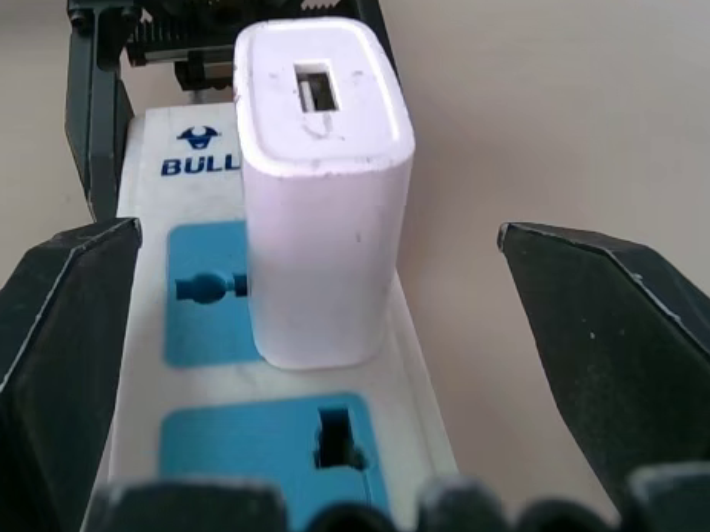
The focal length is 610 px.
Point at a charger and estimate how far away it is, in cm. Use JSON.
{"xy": [325, 198], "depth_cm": 8.7}
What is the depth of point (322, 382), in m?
0.105
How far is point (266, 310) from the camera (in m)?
0.102
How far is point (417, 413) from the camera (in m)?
0.101
